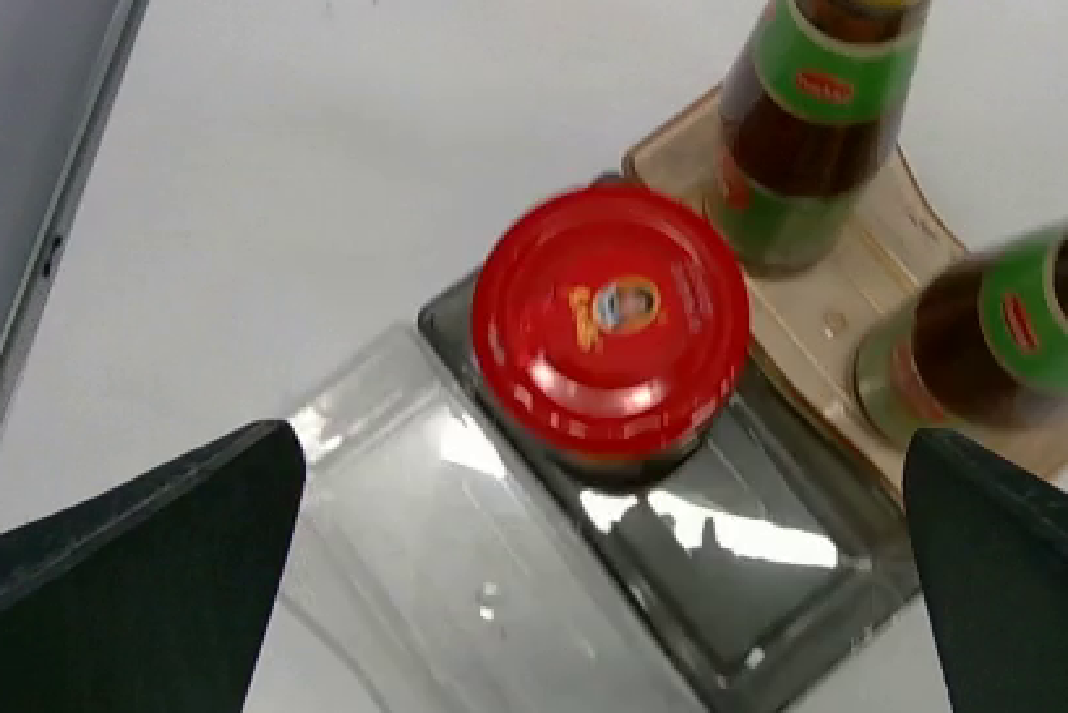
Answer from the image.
Verify: width of the red lid > 100 mm?
Answer: no
what depth is the red lid at
Answer in millimeters. Number only.
Answer: 236
Tell me the distance from the viewpoint to the spice jar at (1048, 314). Answer in millimeters. Number only.
Answer: 222
